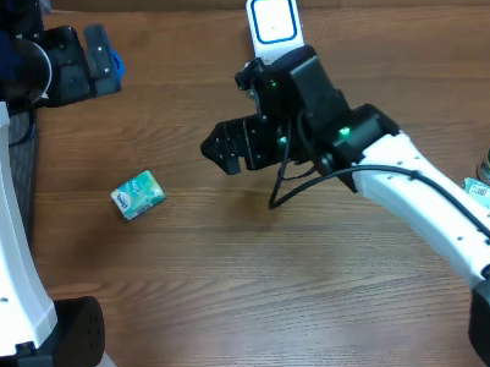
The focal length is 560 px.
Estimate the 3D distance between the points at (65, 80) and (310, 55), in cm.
24.7
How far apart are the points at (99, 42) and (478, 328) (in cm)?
44.4
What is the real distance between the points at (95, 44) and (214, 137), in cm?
21.2
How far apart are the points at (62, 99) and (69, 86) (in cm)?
1.4
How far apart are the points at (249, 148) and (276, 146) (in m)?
0.03
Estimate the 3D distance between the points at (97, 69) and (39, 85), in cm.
6.9
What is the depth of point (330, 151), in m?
0.58
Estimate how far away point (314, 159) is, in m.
0.60
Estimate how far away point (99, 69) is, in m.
0.54
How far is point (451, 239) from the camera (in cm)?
48.6
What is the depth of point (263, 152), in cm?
71.0
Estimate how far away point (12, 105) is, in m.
0.53
